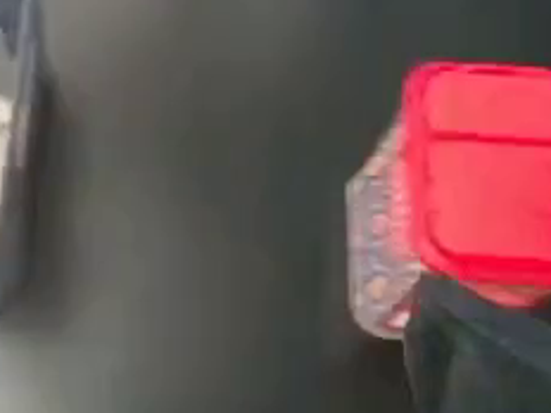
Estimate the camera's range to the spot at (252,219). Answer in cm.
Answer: Around 30.0 centimetres.
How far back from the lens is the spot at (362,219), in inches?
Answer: Around 11.3 inches.
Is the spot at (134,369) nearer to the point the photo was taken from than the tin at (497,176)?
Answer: No.
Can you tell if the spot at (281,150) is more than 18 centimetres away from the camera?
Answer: Yes.
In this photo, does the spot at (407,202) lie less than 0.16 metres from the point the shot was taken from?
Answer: No.
